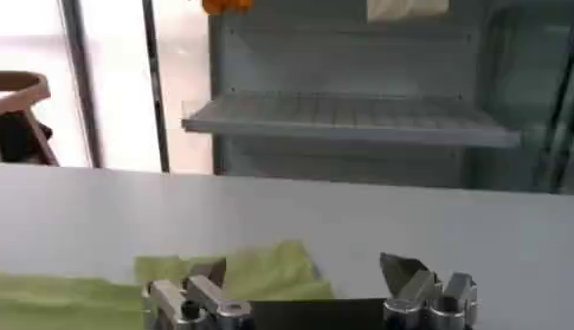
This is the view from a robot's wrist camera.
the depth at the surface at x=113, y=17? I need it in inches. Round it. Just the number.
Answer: 65
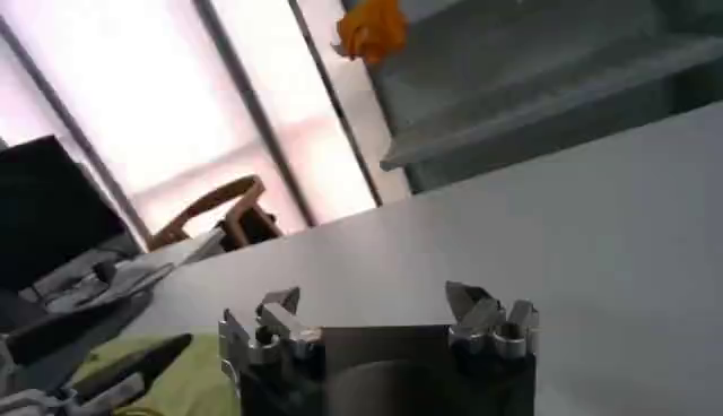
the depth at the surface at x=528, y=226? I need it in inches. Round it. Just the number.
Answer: 16
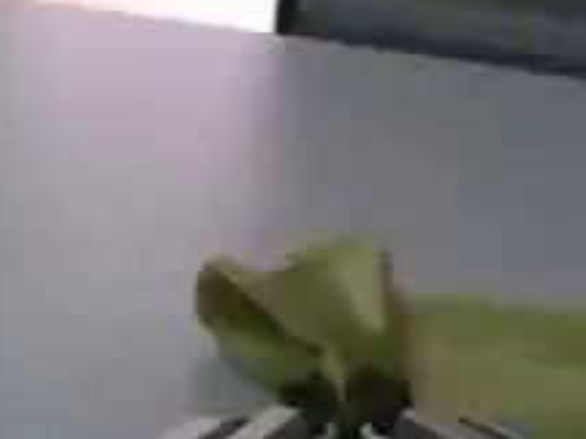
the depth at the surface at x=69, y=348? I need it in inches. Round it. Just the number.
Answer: 10
